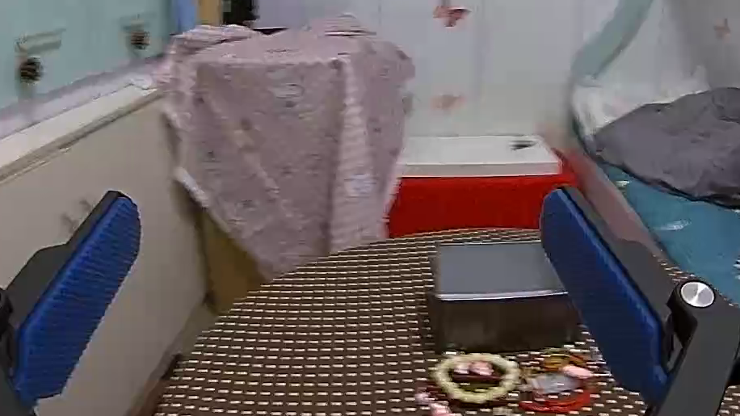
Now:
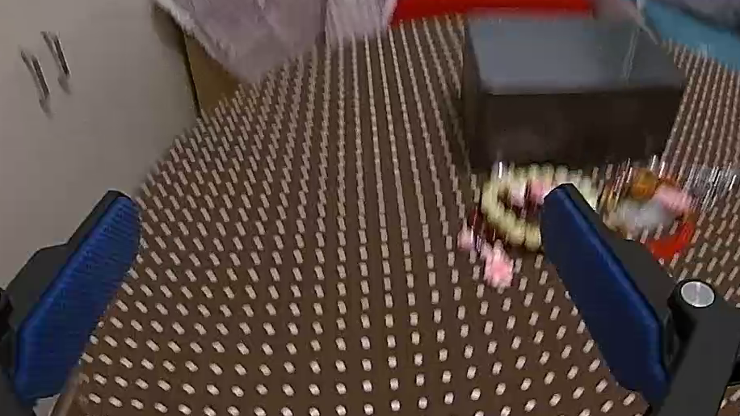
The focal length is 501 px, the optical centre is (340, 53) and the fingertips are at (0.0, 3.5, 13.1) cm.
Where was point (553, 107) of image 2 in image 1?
[496, 309]
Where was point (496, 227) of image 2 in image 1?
[444, 389]
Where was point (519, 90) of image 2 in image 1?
[468, 299]
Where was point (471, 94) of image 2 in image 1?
[434, 298]
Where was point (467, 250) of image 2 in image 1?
[422, 404]
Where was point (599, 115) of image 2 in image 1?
[534, 311]
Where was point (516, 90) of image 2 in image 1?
[467, 299]
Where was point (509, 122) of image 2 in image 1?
[461, 319]
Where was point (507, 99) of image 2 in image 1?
[460, 303]
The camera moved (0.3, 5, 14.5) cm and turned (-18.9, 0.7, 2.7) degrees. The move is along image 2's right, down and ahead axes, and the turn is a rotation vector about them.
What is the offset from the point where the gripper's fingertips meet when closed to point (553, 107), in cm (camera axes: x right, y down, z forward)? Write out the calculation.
Same point in image 1: (496, 309)
Lens distortion: too large to triangulate
Estimated depth ≈ 27.7 cm
Right of the camera ≈ 12.7 cm
Down from the camera ≈ 3.2 cm
Offset = (right, down, depth) − fingertips = (12.7, 3.2, 27.7) − (0.0, 3.5, 13.1) = (12.7, -0.3, 14.6) cm
Between the fingers? no
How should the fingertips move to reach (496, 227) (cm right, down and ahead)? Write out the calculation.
Same point in image 1: (444, 389)
Lens distortion: too large to triangulate
Estimated depth ≈ 25.5 cm
Right of the camera ≈ 8.6 cm
Down from the camera ≈ 9.6 cm
Offset = (right, down, depth) − fingertips = (8.6, 9.6, 25.5) − (0.0, 3.5, 13.1) = (8.6, 6.1, 12.4) cm
Between the fingers? no
